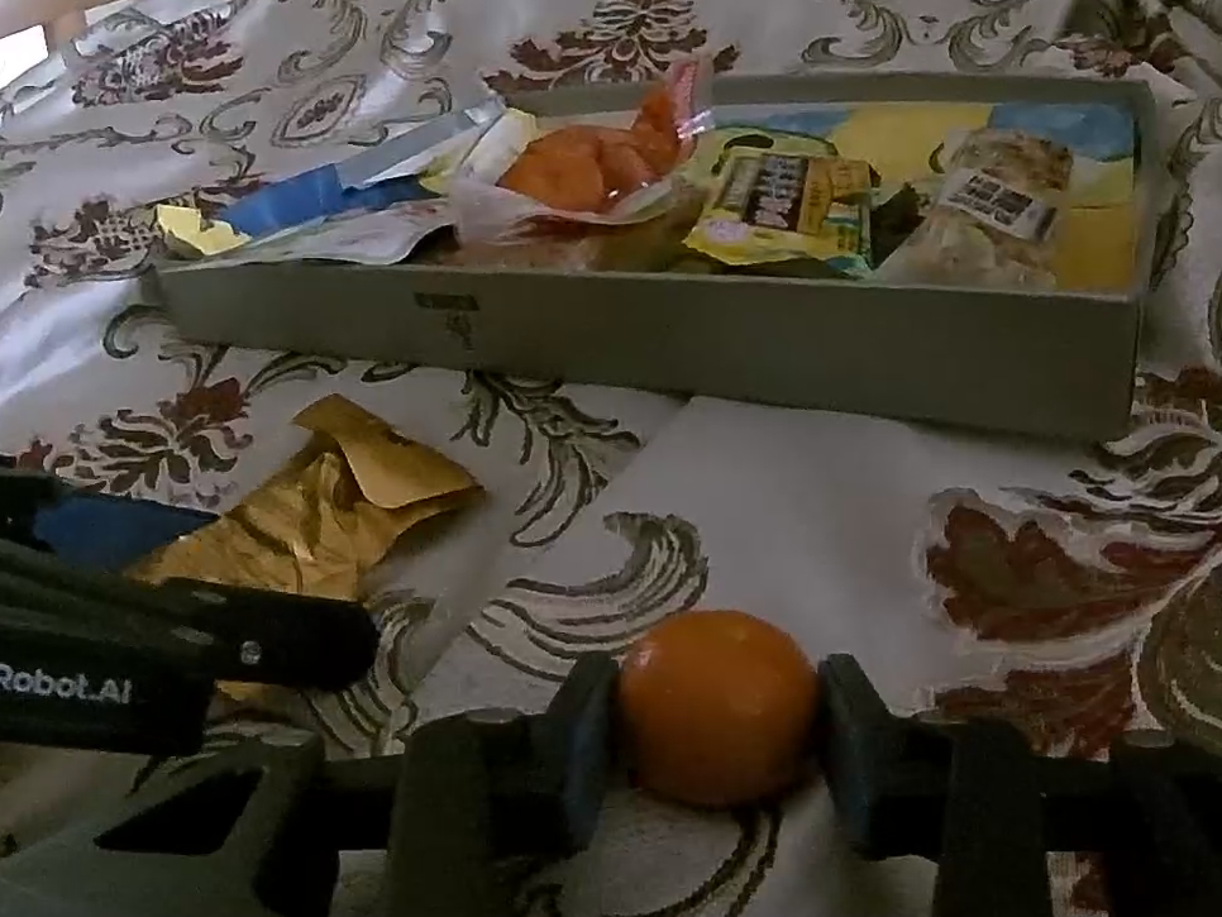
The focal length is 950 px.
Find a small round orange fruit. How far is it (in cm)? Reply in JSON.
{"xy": [717, 703], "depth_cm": 13.8}
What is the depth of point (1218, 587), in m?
0.158
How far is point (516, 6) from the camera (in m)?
0.614
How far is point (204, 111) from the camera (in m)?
0.571
